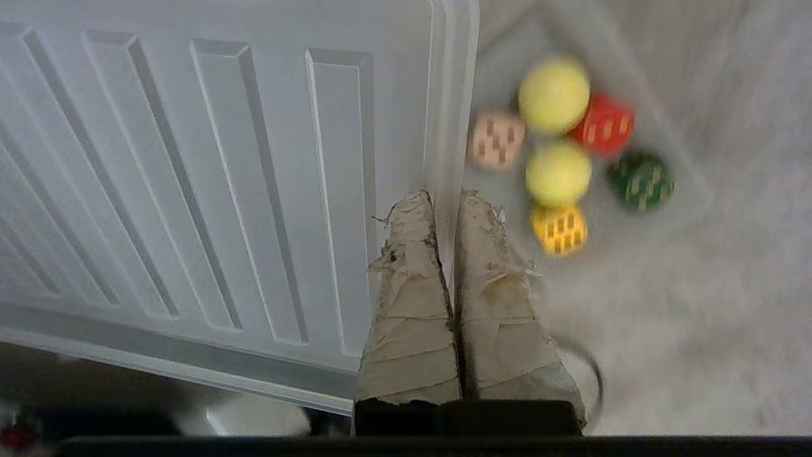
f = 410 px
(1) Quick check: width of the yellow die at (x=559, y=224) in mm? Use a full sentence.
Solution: The true width of the yellow die at (x=559, y=224) is 54 millimeters.
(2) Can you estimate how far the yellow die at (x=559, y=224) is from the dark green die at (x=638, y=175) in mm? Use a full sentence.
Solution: The vector from the dark green die at (x=638, y=175) to the yellow die at (x=559, y=224) has a length of 86 millimeters.
